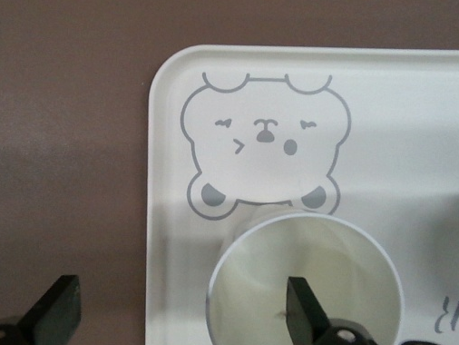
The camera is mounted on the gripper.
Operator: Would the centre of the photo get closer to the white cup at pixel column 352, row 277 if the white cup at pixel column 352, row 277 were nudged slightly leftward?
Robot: Yes.
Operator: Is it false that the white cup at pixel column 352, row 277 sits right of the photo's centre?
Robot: No.
